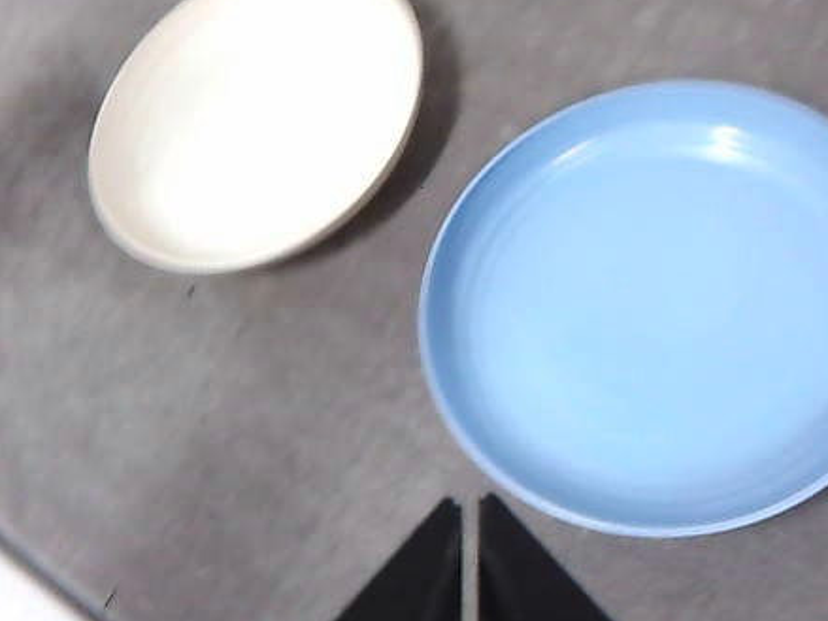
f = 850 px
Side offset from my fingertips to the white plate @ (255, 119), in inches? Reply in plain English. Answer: To line the gripper up with the white plate @ (255, 119), it needs to move 4.7 inches left.
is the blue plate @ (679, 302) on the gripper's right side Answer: Yes
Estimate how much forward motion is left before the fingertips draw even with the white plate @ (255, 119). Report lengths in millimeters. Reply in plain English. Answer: Along the gripper's pointing direction, the white plate @ (255, 119) lies ahead of the fingertips by 387 millimeters.
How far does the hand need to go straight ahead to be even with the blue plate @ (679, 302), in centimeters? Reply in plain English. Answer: Projected onto the approach axis, the distance from the fingertips to the blue plate @ (679, 302) comes to 23.4 centimeters.
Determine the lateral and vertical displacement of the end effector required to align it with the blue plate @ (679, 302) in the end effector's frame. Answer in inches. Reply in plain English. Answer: The sideways and vertical offset from the gripper's axis to the blue plate @ (679, 302) is 3.5 inches right and 2.0 inches down.
